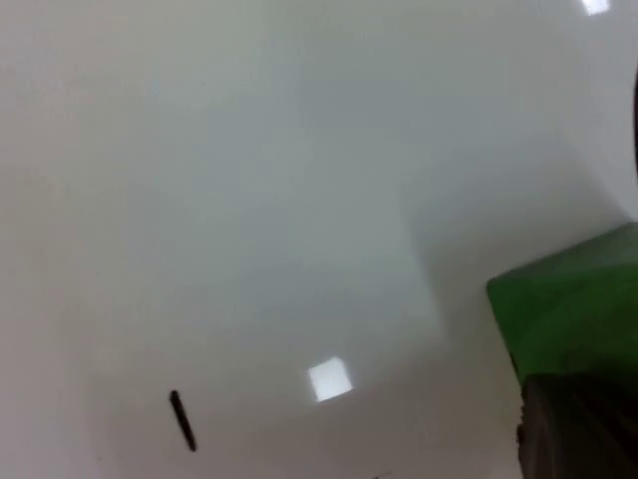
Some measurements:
The straight-line distance between the green cube near (570, 310) and the spot at pixel (25, 432) is 10.3 centimetres.
A straight line from the spot at pixel (362, 229) to the spot at pixel (281, 333) would be 3.0 centimetres long.
The green cube near (570, 310) lies at roughly 11.8 centimetres from the camera.
Checking the spot at pixel (25, 432) against the spot at pixel (362, 229), the farther from the camera turns out to be the spot at pixel (362, 229).
